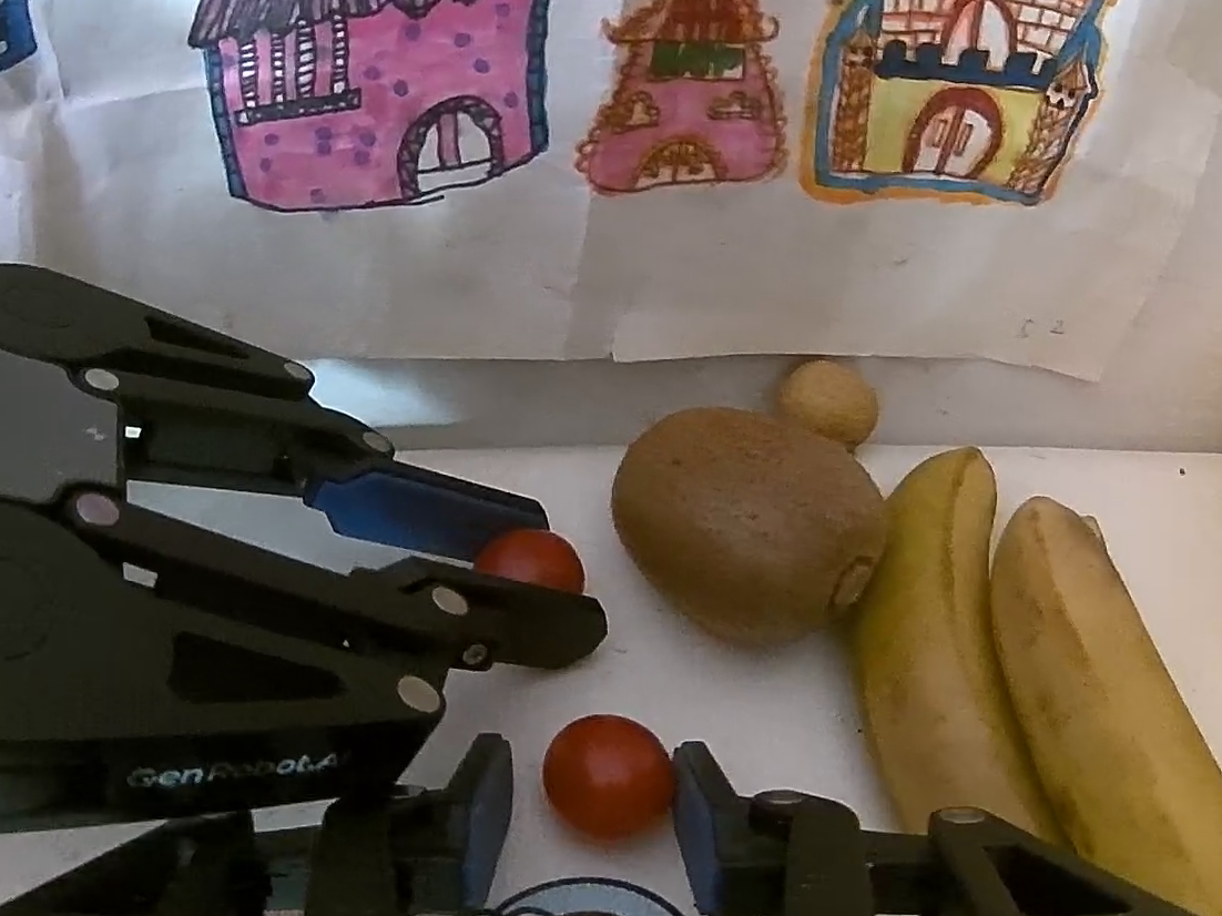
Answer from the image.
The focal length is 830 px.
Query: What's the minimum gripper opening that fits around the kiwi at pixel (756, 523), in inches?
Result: 2.5 in
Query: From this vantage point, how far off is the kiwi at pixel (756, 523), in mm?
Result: 174 mm
